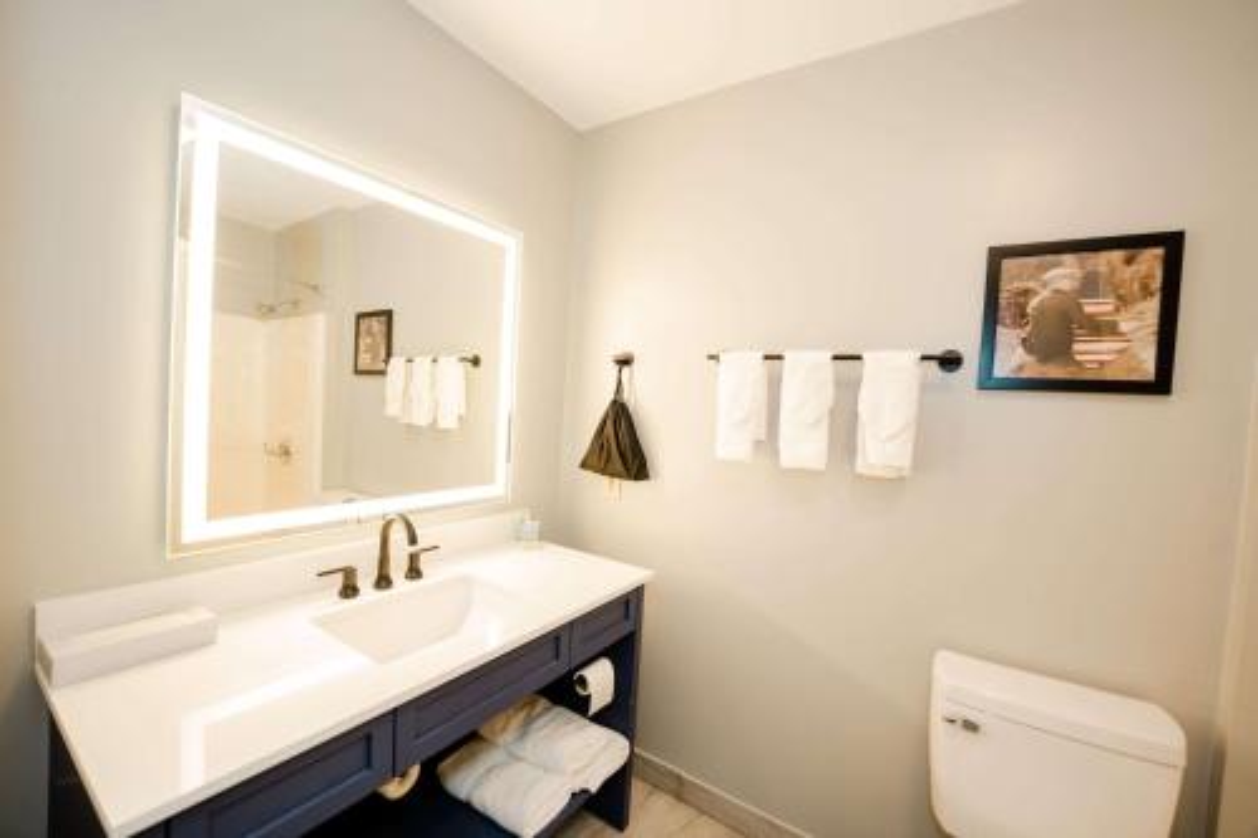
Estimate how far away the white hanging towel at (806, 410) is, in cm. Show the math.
Endpoints: (809, 350), (803, 470)
Actual span ≈ 35.9 cm
Apparent span = √((809 - 803)² + (470 - 350)²) = 120 px
Focal length ≈ 500 px
Depth = focal length × actual span / apparent span = 500 × 35.9 / 120 = 149.6 cm
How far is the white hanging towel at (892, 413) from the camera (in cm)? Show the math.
Endpoints: (892, 350), (883, 477)
Actual span ≈ 35.0 cm
Apparent span = √((892 - 883)² + (477 - 350)²) = 127 px
Depth = focal length × actual span / apparent span = 500 × 35.0 / 127 = 137.8 cm
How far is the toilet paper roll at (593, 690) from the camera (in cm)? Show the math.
Endpoints: (587, 664), (608, 706)
Actual span ≈ 14.5 cm
Apparent span = √((608 - 587)² + (706 - 664)²) = 47 px
Depth = focal length × actual span / apparent span = 500 × 14.5 / 47 = 154.3 cm
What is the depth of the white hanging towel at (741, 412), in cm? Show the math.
Endpoints: (742, 351), (740, 461)
Actual span ≈ 35.6 cm
Apparent span = √((742 - 740)² + (461 - 351)²) = 110 px
Depth = focal length × actual span / apparent span = 500 × 35.6 / 110 = 161.8 cm
